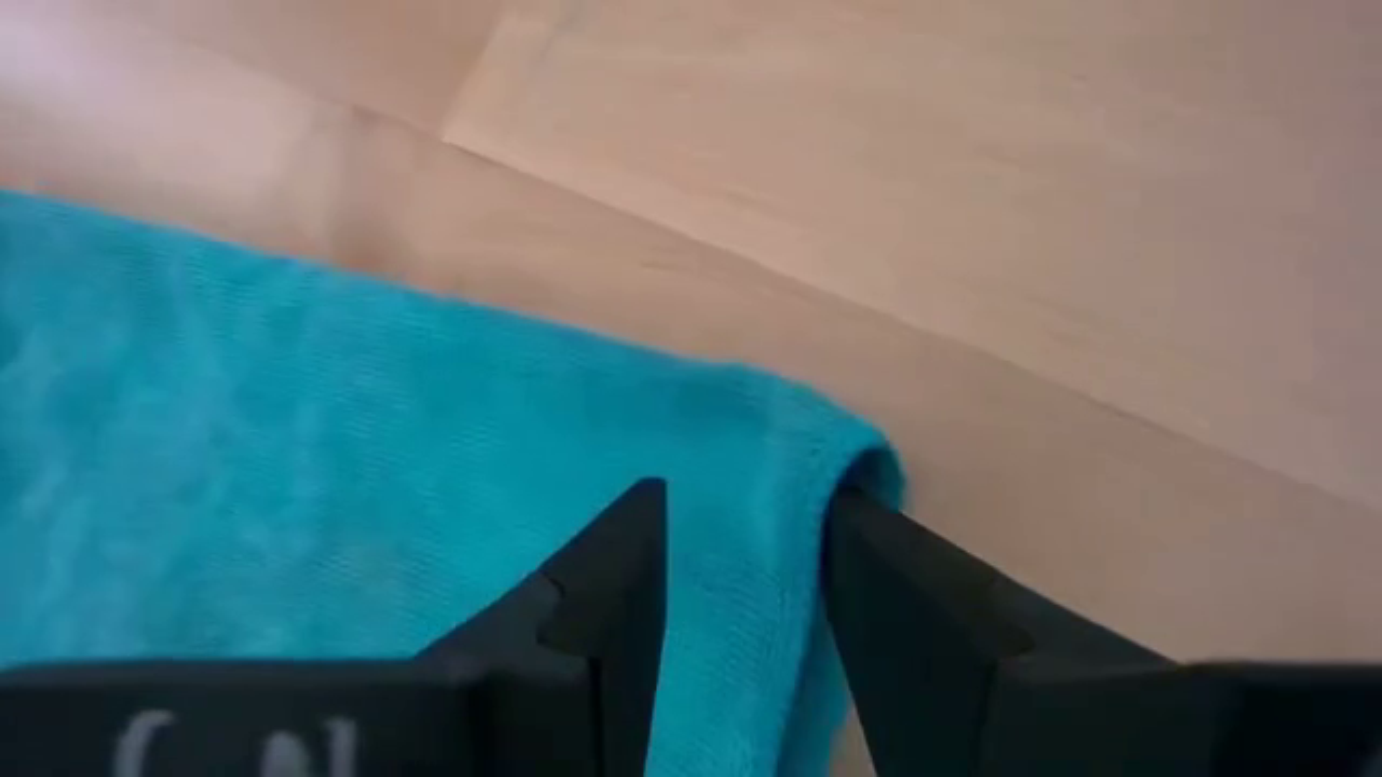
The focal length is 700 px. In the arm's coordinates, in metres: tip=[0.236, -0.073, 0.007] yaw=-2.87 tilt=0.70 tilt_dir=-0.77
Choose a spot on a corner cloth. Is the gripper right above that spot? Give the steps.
Corner cloth: at (746, 508)
Going straight down, the gripper lands at: (796, 507)
Offset right in the image ≈ -0.009 m
Offset up in the image ≈ -0.001 m
Image right, in the arm's axes = (cos(yaw), sin(yaw)) = (cos(-2.87), sin(-2.87)) = (-0.963, -0.268)
Image up, in the arm's axes = (-sin(yaw), cos(yaw)) = (0.268, -0.963)
Move = offset right × image right + offset up × image up = -0.009 × (-0.963, -0.268) + (-0.001) × (0.268, -0.963) = (0.008, 0.003) m
New position = tip + move = (0.236, -0.073) + (0.008, 0.003) = (0.244, -0.070) m
Length of the move = √(0.008² + 0.003²) = 0.009 m
Lined up (within 0.02 m)? 0.009 < 0.02, so yes
